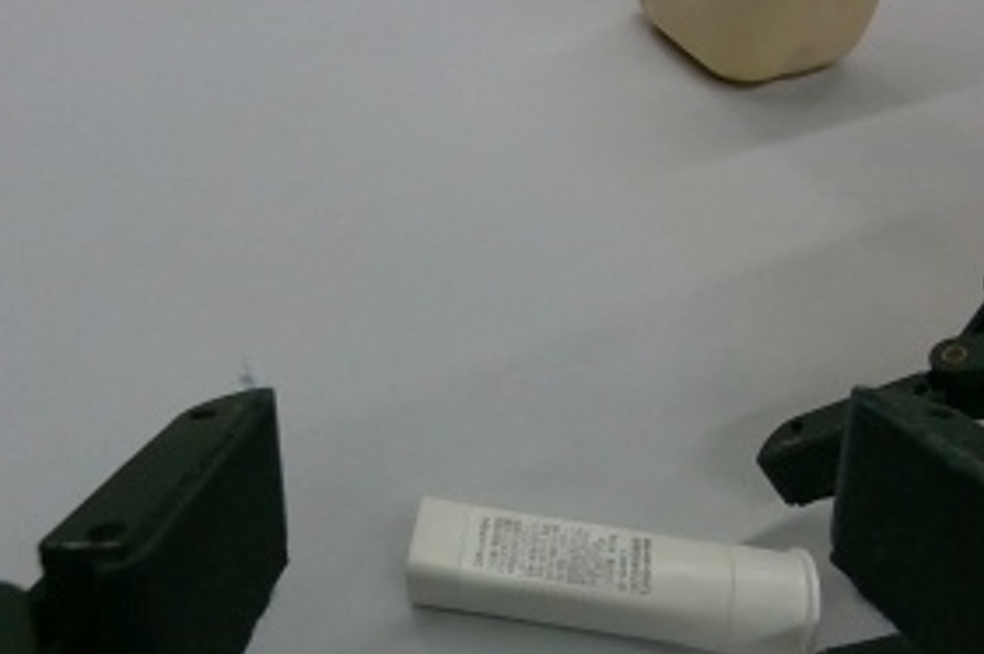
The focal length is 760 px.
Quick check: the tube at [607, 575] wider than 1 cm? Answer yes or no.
Yes
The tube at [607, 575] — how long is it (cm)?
8.9
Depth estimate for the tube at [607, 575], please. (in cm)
16.4
